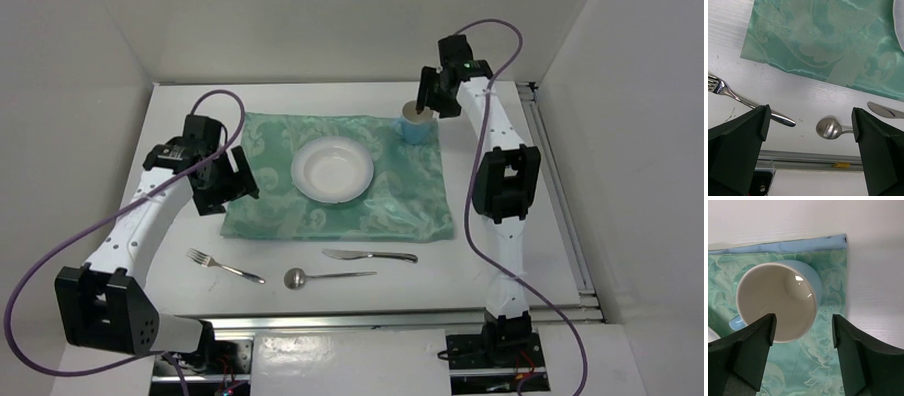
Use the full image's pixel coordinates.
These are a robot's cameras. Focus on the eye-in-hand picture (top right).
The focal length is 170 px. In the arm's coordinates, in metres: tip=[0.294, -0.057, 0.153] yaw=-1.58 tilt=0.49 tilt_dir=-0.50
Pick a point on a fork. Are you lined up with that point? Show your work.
Fork: pixel (728, 92)
Where the gripper would land: (792, 65)
Error right in the image ~ -0.101 m
Error up in the image ~ -0.041 m
Image right, in the arm's axes = (cos(yaw), sin(yaw)) = (cos(-1.58), sin(-1.58)) = (-0.009, -1.000)
Image up, in the arm's axes = (-sin(yaw), cos(yaw)) = (1.000, -0.009)
Move = error right * image right + error up * image up = -0.101 * (-0.009, -1.000) + (-0.041) * (1.000, -0.009) = (-0.040, 0.101) m
Goal = tip + move = (0.294, -0.057) + (-0.040, 0.101) = (0.254, 0.044) m
Distance to move = sqrt((-0.040)**2 + 0.101**2) = 0.109 m
Lined up (within 0.02 m)? 0.109 >= 0.02, so no
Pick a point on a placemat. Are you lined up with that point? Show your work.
Placemat: pixel (821, 40)
Where the gripper would land: (792, 65)
Error right in the image ~ 0.046 m
Error up in the image ~ 0.033 m
Image right, in the arm's axes = (cos(yaw), sin(yaw)) = (cos(-1.58), sin(-1.58)) = (-0.009, -1.000)
Image up, in the arm's axes = (-sin(yaw), cos(yaw)) = (1.000, -0.009)
Move = error right * image right + error up * image up = 0.046 * (-0.009, -1.000) + 0.033 * (1.000, -0.009) = (0.033, -0.046) m
Goal = tip + move = (0.294, -0.057) + (0.033, -0.046) = (0.327, -0.103) m
Distance to move = sqrt(0.033**2 + (-0.046)**2) = 0.057 m
Lined up (within 0.02 m)? 0.057 >= 0.02, so no
